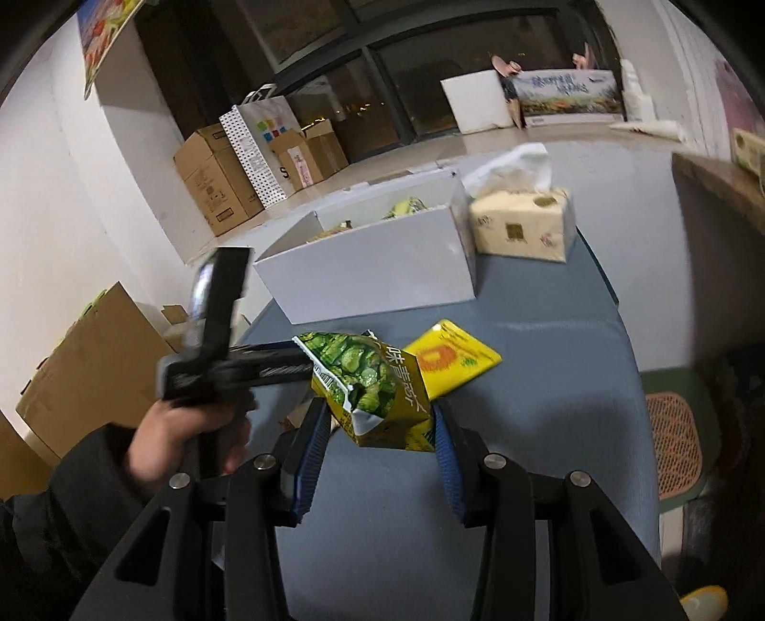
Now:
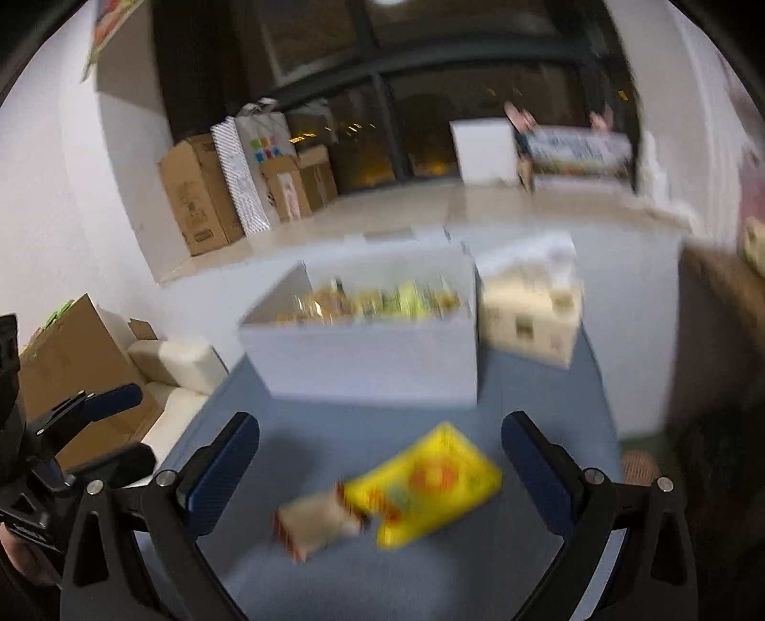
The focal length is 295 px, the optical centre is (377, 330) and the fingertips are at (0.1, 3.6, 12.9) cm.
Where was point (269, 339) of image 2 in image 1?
[280, 260]
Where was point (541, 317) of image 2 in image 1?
[527, 215]
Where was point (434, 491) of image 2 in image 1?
[433, 365]
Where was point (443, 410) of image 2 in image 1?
[444, 306]
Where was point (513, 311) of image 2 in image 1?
[500, 215]
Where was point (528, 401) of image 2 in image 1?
[525, 291]
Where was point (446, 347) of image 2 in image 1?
[433, 236]
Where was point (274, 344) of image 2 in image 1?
[286, 266]
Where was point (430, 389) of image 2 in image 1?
[428, 285]
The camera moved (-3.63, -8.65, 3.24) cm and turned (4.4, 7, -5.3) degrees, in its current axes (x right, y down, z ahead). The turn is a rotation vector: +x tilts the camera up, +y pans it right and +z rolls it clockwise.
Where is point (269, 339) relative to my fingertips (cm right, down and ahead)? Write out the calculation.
In image 1: (280, 260)
Lens distortion: too large to triangulate
Depth by eye ~ 32.7 cm
Right of the camera ~ -12.5 cm
Down from the camera ~ 1.0 cm
Offset = (right, down, depth) - fingertips = (-12.5, 1.0, 32.7) - (0.1, 3.6, 12.9) = (-12.6, -2.6, 19.8) cm
Between the fingers? no
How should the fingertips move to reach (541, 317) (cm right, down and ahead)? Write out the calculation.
In image 1: (527, 215)
Lens distortion: too large to triangulate
Depth by eye ~ 30.7 cm
Right of the camera ~ 19.4 cm
Down from the camera ~ -1.5 cm
Offset = (right, down, depth) - fingertips = (19.4, -1.5, 30.7) - (0.1, 3.6, 12.9) = (19.3, -5.1, 17.8) cm
Between the fingers? no
